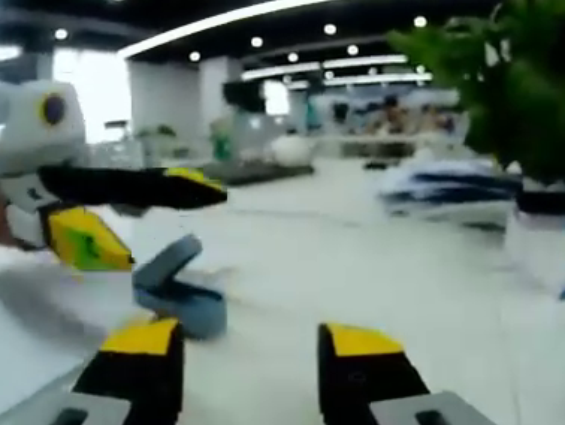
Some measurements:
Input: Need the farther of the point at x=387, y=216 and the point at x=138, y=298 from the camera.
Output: the point at x=387, y=216
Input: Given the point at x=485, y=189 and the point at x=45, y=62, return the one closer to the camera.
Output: the point at x=485, y=189
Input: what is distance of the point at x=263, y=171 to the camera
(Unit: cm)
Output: 69.7 cm
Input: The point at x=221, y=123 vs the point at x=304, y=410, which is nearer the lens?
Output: the point at x=304, y=410
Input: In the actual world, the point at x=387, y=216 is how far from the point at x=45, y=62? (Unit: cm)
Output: 508.1 cm
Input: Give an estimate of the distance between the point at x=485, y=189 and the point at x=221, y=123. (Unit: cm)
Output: 89.1 cm
